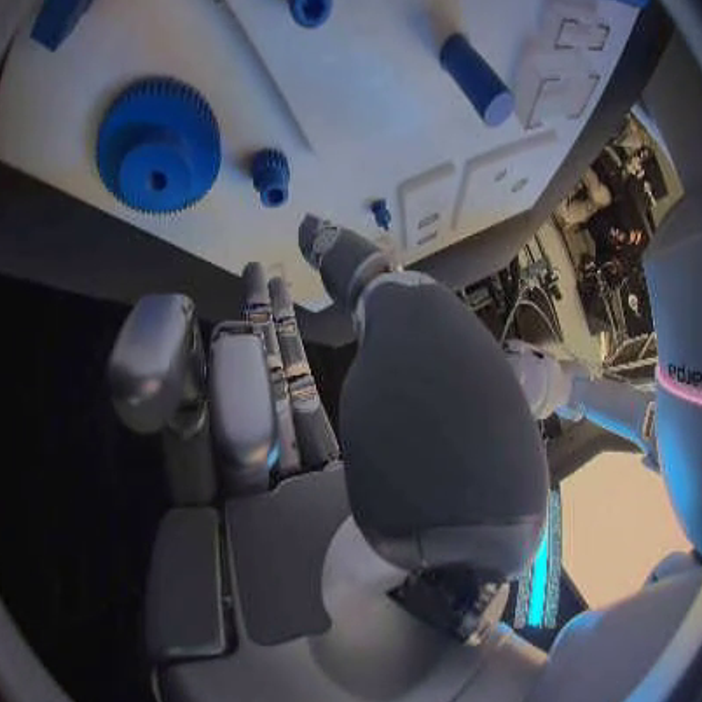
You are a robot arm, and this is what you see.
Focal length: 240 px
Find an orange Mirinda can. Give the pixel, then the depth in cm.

can't see any orange Mirinda can

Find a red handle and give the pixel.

not found

